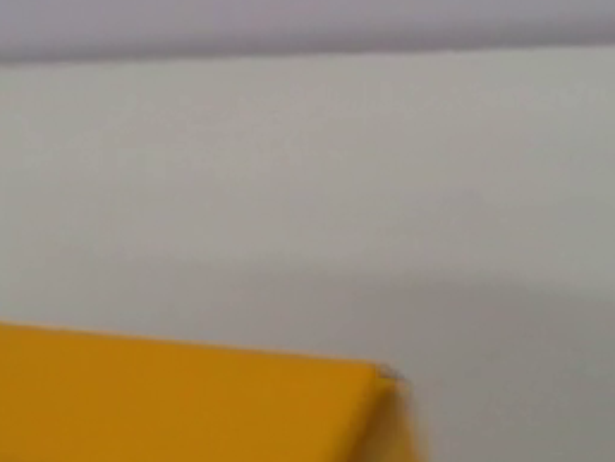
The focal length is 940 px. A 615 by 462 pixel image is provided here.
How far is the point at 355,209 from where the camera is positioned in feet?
1.443

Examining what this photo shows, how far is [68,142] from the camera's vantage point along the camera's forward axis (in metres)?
0.547

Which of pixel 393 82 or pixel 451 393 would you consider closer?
pixel 451 393

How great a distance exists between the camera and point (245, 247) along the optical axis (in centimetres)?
44.1

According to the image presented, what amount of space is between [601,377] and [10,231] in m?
0.313

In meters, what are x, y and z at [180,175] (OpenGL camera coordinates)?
(-0.068, 0.029, -0.493)

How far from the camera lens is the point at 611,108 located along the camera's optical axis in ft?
1.460

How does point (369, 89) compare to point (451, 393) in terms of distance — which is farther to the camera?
point (369, 89)

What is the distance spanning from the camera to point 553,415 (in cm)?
33.7

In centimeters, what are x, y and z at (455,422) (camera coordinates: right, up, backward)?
(5.3, -7.0, -34.5)

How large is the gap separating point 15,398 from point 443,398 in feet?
0.763

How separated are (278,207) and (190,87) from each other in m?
0.135

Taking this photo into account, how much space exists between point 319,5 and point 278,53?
0.048m

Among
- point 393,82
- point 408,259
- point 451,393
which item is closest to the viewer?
point 451,393

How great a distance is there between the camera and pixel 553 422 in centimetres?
33.5

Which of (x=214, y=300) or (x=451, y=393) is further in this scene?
(x=214, y=300)

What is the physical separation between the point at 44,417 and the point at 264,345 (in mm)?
256

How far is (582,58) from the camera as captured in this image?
477 mm

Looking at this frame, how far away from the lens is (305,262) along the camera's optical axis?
424mm

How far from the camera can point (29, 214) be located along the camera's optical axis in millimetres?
505

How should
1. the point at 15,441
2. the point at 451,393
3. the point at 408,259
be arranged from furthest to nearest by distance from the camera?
the point at 408,259 → the point at 451,393 → the point at 15,441

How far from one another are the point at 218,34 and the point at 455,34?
0.471ft

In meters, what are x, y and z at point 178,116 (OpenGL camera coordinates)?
(-0.075, 0.066, -0.536)
